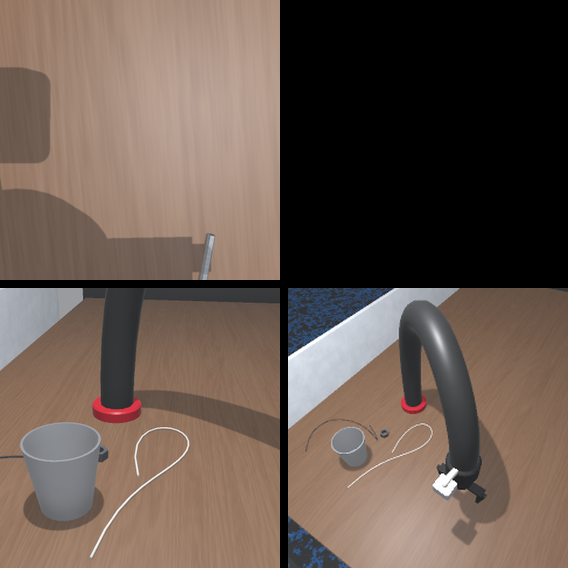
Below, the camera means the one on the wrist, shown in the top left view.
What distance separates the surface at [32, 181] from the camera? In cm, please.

17.3 centimetres.

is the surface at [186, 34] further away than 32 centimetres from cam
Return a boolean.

False

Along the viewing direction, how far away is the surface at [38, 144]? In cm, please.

17.1 centimetres.

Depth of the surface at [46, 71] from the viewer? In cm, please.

16.9 centimetres.

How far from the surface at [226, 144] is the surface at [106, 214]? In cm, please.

6.5 centimetres.

